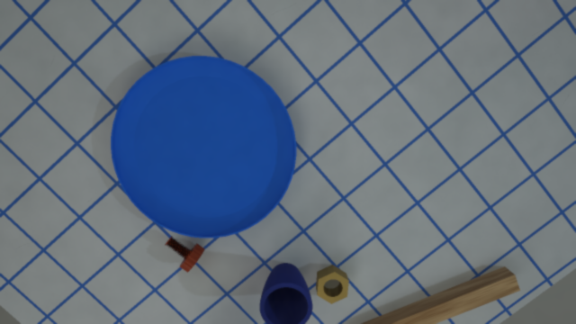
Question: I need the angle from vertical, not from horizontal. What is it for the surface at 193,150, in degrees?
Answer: 90°

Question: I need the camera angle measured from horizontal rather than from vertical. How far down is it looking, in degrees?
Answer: 79°

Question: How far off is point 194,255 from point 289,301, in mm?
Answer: 109 mm

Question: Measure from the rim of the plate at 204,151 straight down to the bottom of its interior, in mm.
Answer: 11 mm

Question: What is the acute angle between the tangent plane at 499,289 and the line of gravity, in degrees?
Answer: 90°

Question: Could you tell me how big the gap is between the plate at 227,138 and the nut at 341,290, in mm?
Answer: 87 mm

